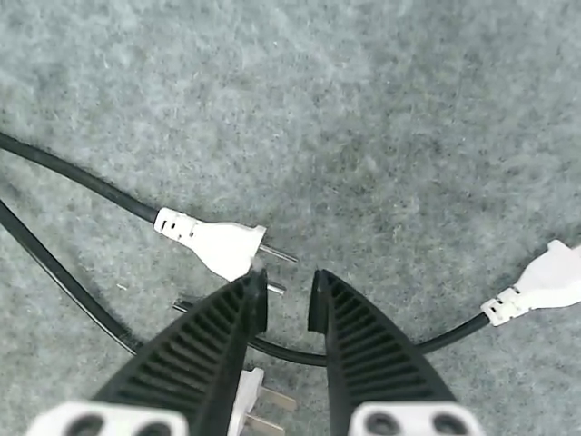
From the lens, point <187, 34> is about 154 mm away.
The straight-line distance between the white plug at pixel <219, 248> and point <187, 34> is 80 mm.
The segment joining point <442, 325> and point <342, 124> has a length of 89 mm.
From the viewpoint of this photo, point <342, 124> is 158 mm away.
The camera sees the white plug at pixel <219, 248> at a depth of 149 mm.
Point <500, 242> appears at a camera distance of 163 mm.
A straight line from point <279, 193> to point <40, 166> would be 91 mm long.
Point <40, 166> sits 157 mm from the camera.
